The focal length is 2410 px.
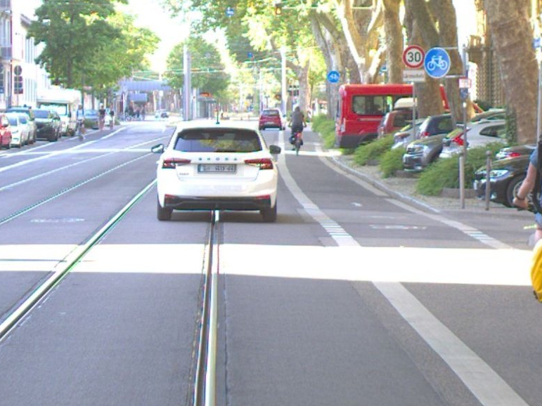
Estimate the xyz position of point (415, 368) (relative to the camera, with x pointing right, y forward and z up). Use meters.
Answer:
(0.90, 15.06, -1.02)

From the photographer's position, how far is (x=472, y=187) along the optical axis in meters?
47.3

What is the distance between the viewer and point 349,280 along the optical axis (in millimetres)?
22502

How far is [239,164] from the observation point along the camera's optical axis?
33278 mm

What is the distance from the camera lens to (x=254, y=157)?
109 feet

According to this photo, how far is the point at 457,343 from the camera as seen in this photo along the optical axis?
16.8m

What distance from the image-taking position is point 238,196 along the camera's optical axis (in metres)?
33.2

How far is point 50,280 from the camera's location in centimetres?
2190

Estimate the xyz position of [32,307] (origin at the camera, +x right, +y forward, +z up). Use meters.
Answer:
(-1.90, 19.20, -0.83)

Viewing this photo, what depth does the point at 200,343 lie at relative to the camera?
53.1 ft

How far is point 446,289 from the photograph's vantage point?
21.8 m
